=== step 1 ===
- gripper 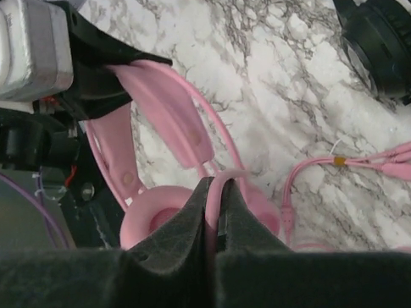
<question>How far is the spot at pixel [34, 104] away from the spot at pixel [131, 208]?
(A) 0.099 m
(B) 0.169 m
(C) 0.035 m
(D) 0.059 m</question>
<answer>(B)</answer>
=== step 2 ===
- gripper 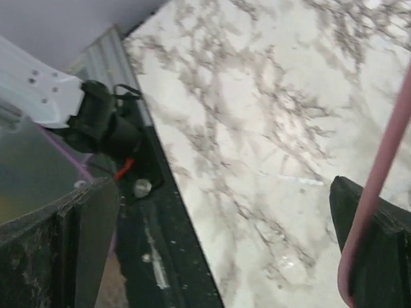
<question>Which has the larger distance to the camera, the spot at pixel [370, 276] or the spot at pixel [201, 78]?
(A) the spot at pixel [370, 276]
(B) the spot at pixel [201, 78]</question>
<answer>(B)</answer>
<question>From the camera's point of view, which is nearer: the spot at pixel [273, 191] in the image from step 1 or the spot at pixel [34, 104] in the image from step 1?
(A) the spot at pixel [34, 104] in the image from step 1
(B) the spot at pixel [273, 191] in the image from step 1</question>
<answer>(A)</answer>
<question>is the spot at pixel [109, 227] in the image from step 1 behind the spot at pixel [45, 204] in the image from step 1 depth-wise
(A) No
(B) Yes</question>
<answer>(A)</answer>
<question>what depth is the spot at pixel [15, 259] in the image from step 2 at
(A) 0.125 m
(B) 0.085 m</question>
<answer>(B)</answer>
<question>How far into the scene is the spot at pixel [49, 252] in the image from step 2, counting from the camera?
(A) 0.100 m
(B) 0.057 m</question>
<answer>(A)</answer>
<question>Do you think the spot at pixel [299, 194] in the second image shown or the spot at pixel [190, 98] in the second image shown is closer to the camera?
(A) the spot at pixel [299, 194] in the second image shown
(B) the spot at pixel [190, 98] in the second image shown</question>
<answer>(A)</answer>
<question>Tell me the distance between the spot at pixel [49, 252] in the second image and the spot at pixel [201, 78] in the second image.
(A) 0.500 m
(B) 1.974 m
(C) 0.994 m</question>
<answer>(A)</answer>
